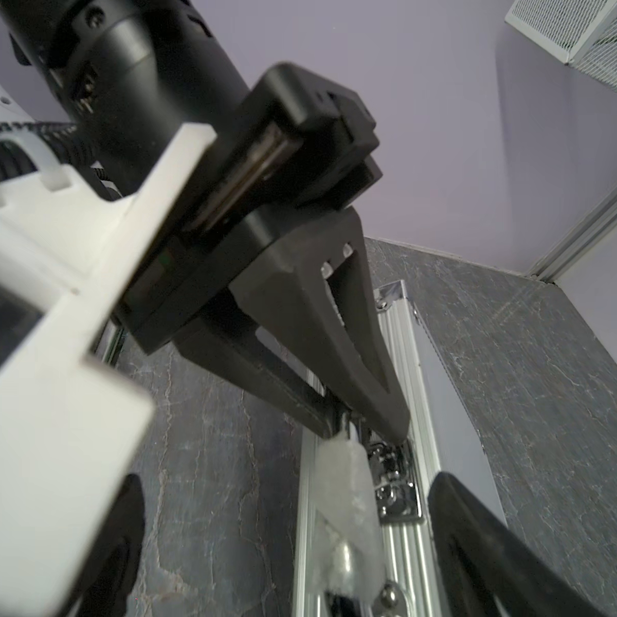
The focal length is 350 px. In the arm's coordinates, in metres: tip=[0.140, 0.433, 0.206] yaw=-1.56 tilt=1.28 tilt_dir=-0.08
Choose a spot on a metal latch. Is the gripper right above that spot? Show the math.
Metal latch: pixel (389, 459)
Spot straight below the gripper: (201, 602)
Error right in the picture ≈ 0.038 m
Error up in the picture ≈ 0.016 m
Picture right, in the arm's axes = (cos(yaw), sin(yaw)) = (cos(-1.56), sin(-1.56)) = (0.011, -1.000)
Picture up, in the arm's axes = (-sin(yaw), cos(yaw)) = (1.000, 0.011)
Move = error right · picture right + error up · picture up = 0.038 · (0.011, -1.000) + 0.016 · (1.000, 0.011) = (0.016, -0.038) m
Goal = tip + move = (0.140, 0.433) + (0.016, -0.038) = (0.156, 0.395) m
Length of the move = √(0.016² + (-0.038)²) = 0.041 m
Lined up (within 0.02 m)? 0.041 ≥ 0.02, so no
